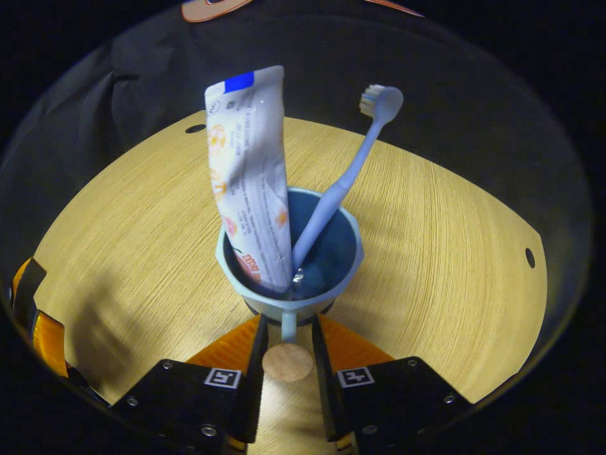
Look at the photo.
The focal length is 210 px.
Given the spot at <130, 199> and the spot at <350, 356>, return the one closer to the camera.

Measured from the camera, the closer of the spot at <130, 199> and the spot at <350, 356> is the spot at <350, 356>.

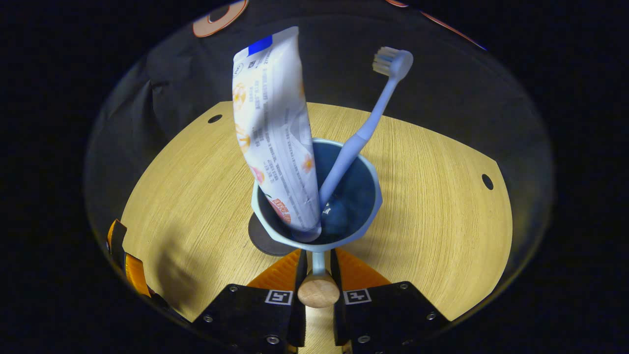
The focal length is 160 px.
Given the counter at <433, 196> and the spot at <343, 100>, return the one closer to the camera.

Measured from the camera, the closer of the counter at <433, 196> and the spot at <343, 100> is the counter at <433, 196>.

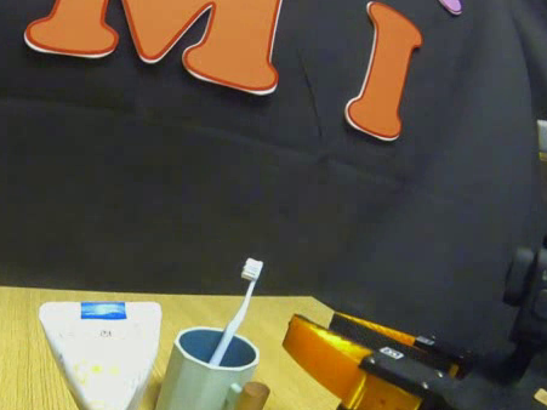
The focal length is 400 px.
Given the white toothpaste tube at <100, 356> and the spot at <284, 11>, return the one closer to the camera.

Measured from the camera, the closer of the white toothpaste tube at <100, 356> and the spot at <284, 11> is the white toothpaste tube at <100, 356>.

